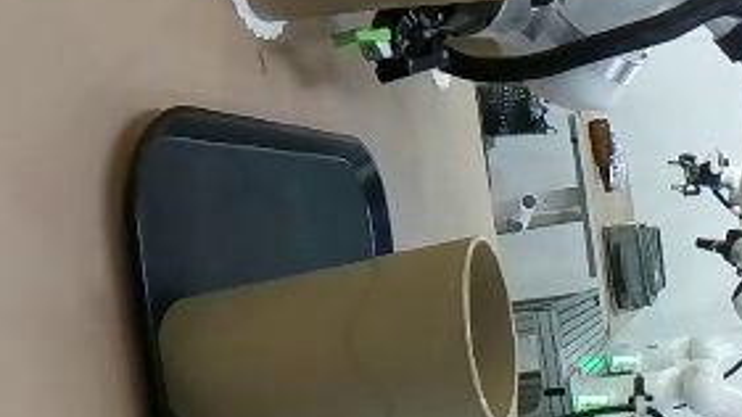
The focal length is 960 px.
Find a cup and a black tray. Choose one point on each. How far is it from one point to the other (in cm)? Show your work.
Cup: pixel (394, 339), depth ≈ 38.4 cm
Black tray: pixel (236, 199), depth ≈ 53.5 cm
Gap across the image ≈ 12.0 cm
Depth gap = 53.5 - 38.4 = 15.1 cm
Total distance = sqrt(gap across the image^2 + depth gap^2) = sqrt(12.0^2 + 15.1^2) = 19.3 cm
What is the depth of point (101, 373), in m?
0.394
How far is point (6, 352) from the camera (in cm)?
33.6
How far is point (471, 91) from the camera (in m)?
1.230
